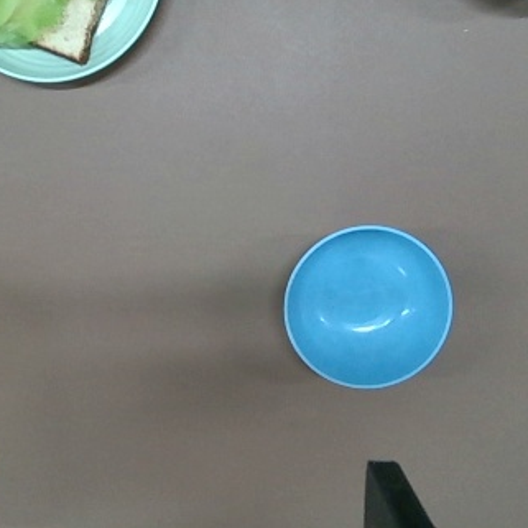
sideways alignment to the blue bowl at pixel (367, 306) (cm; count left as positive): -13.7
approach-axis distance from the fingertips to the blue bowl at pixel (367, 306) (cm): 38.8
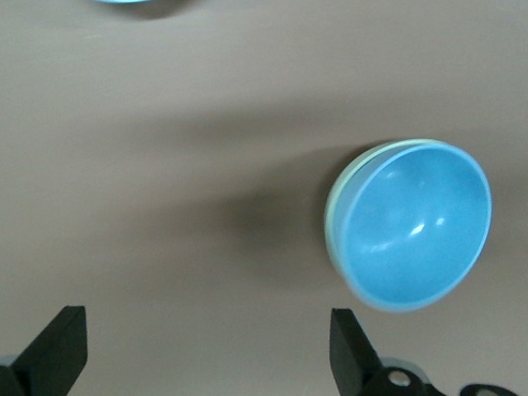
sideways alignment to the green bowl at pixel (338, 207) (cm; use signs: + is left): -9.1
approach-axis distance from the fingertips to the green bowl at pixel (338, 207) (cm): 16.7
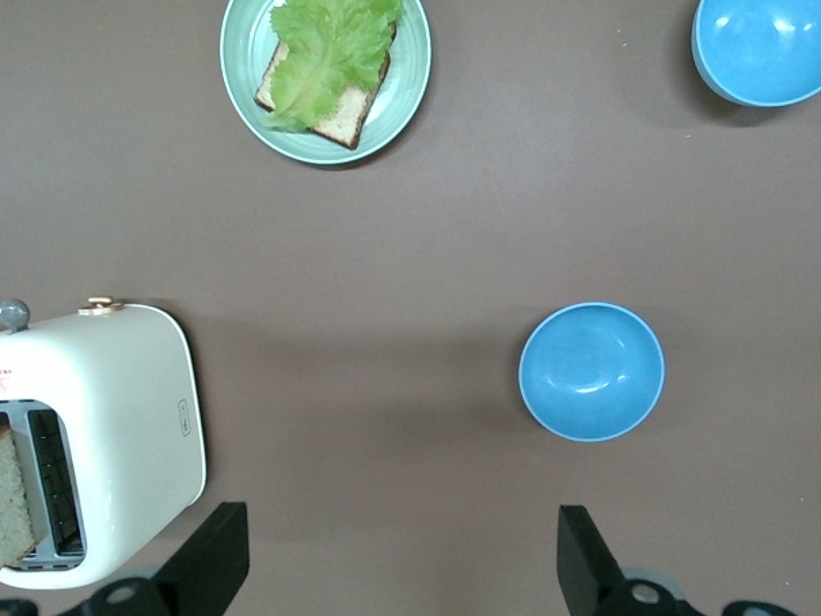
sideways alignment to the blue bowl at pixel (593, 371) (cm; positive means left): -16.7
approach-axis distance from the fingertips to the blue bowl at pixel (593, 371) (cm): 36.8
